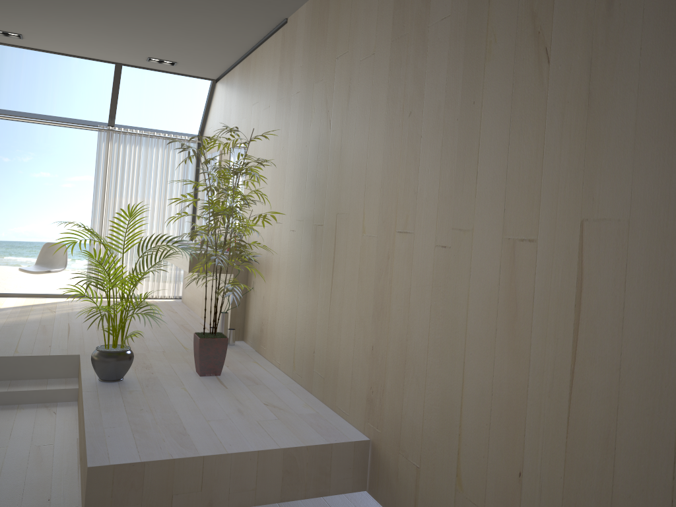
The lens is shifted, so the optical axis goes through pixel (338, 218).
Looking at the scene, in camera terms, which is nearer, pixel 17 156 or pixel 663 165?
pixel 663 165

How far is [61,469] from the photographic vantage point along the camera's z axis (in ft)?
9.88

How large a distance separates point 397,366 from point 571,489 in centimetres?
111

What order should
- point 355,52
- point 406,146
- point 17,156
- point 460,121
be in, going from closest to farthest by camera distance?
point 460,121
point 406,146
point 355,52
point 17,156

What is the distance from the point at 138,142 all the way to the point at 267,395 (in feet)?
15.1

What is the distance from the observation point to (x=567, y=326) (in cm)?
191

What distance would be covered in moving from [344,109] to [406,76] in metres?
0.73

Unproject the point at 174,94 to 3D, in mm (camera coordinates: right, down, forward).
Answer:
(-4799, -3633, 17163)

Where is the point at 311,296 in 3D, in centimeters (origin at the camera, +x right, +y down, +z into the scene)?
(-17, 52, 389)

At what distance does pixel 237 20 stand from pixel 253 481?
363 centimetres

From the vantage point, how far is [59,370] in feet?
14.1

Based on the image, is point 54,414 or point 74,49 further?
point 74,49

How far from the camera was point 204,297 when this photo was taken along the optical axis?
6225mm

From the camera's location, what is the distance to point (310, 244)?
3972 mm

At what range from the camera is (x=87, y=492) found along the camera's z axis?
2.47 metres

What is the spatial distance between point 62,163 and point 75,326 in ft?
40.5

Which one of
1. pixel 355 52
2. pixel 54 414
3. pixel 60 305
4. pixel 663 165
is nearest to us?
pixel 663 165

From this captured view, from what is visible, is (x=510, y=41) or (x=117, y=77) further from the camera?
(x=117, y=77)

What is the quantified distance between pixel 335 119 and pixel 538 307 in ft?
6.81

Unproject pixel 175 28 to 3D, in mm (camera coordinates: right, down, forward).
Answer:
(-1454, -1701, 5221)

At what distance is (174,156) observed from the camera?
7.40 metres

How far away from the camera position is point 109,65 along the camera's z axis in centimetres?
1667

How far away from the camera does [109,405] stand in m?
3.26
